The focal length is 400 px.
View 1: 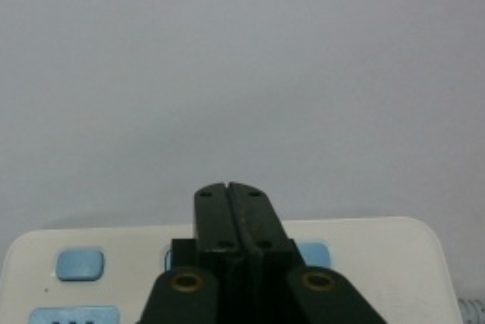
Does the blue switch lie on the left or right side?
left
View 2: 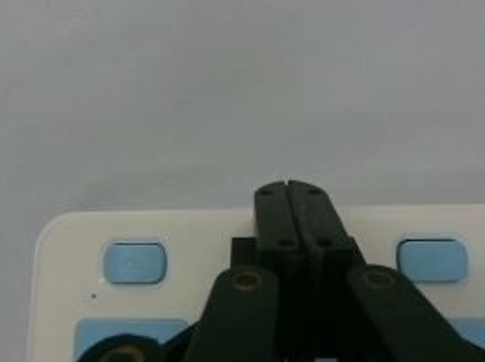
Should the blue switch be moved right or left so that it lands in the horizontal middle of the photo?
right
